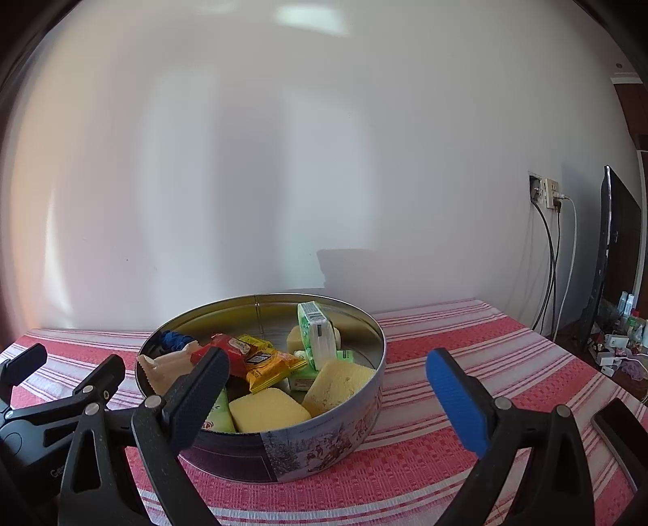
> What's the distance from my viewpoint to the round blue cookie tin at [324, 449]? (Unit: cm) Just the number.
13.6
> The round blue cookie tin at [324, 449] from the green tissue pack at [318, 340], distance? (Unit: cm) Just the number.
10.0
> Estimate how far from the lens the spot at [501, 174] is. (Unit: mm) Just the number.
358
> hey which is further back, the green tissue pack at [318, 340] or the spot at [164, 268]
spot at [164, 268]
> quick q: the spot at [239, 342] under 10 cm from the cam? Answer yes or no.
No.
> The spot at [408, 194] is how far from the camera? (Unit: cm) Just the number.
33.9
